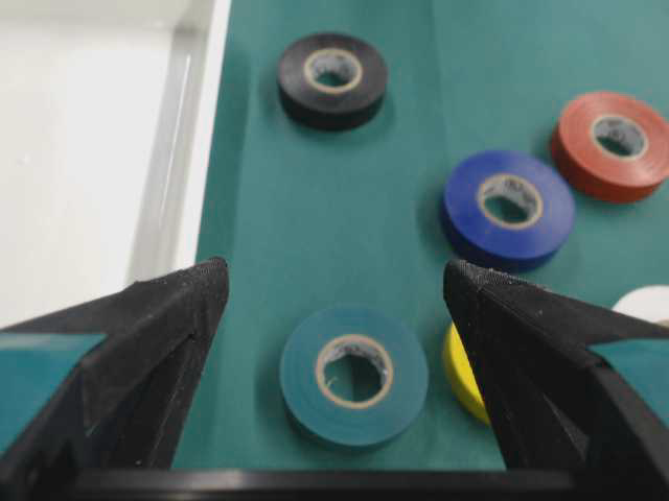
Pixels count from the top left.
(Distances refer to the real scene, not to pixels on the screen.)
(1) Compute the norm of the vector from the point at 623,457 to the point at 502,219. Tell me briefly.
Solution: Looks like 12.4 in.
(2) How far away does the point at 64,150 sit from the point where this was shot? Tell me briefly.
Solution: Close to 15.5 in.
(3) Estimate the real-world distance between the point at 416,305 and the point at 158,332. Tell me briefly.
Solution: Just about 10.0 in.
